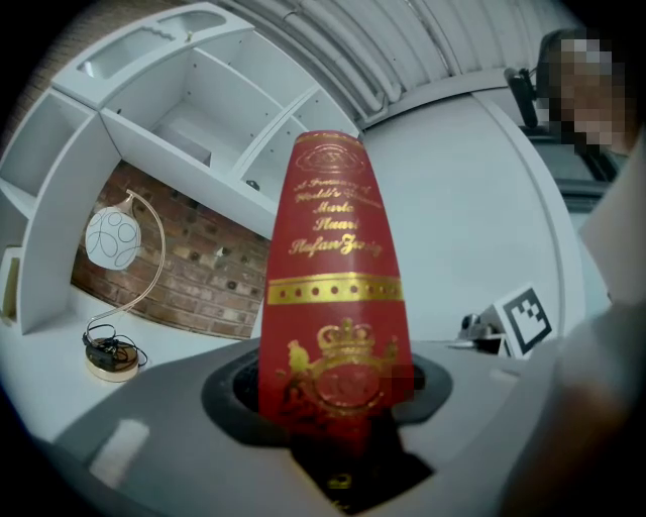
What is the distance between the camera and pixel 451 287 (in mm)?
430

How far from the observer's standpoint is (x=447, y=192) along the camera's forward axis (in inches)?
21.49

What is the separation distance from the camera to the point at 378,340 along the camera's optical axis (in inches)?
2.37

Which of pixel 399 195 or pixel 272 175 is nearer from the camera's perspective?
pixel 272 175

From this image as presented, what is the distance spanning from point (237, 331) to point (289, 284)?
2.202 feet

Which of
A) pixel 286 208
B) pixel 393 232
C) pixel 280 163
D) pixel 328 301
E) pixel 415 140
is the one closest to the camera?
pixel 328 301

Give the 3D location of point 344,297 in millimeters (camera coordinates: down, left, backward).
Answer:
(17, -8, -65)

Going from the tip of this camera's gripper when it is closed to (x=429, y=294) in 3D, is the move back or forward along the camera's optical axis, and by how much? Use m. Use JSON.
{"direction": "forward", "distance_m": 0.365}

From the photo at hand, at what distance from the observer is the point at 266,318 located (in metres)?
0.07

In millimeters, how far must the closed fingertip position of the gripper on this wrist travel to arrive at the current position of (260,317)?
540

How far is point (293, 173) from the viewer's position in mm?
96

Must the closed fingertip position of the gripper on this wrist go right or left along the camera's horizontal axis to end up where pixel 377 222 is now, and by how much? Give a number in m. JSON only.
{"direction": "right", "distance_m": 0.021}

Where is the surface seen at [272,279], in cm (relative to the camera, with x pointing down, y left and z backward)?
(1.1, 2.8, -7.5)

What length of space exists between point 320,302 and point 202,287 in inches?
24.38

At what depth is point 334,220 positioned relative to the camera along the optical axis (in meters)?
0.07

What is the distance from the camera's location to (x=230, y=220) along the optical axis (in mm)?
541

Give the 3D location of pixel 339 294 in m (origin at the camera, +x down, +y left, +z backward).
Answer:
(0.016, -0.006, -0.065)

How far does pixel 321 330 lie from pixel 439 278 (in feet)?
1.90

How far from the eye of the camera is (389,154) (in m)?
0.89

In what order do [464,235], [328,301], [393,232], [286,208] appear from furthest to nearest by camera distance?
[393,232], [464,235], [286,208], [328,301]

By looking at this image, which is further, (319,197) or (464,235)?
(464,235)

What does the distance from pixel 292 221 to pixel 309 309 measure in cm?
4.5

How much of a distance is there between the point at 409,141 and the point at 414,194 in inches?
20.18

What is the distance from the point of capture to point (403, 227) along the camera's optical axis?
2.118 ft

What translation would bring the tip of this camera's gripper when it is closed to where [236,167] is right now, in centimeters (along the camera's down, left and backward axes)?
(-26.2, 21.4, -17.9)

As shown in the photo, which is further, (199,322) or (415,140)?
(415,140)

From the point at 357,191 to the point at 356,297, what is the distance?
6.1 centimetres
